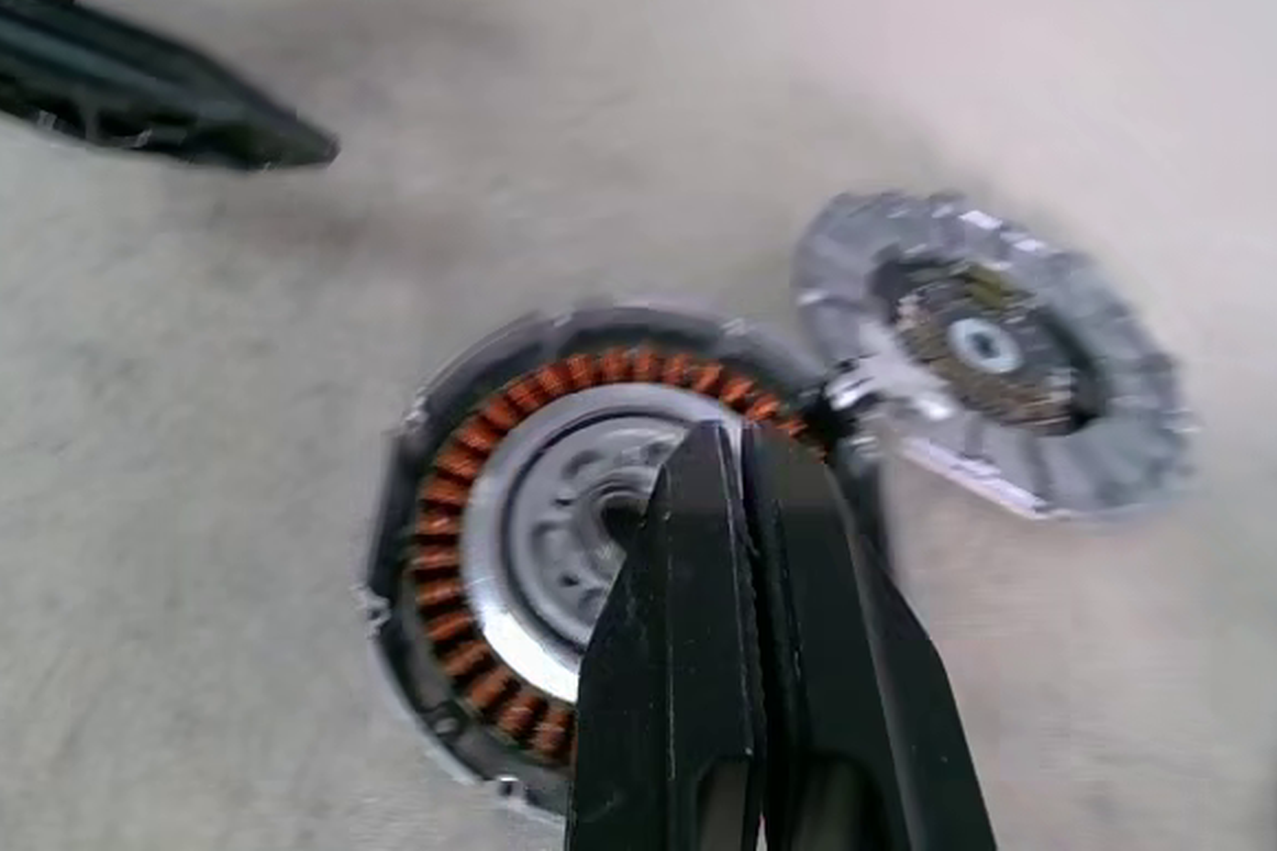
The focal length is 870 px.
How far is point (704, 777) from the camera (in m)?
0.057
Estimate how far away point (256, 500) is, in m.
0.156
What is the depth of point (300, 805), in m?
0.129
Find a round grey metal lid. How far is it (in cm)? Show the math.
Pixel: (1007, 366)
Edge pixels: (796, 258), (1187, 453)
Size in the image = √((1187 − 796)² + (453 − 258)²) = 437 px
True size ≈ 8.1 cm
Distance = focal length × true size / size in the image = 870 × 8.1 / 437 = 16.1 cm
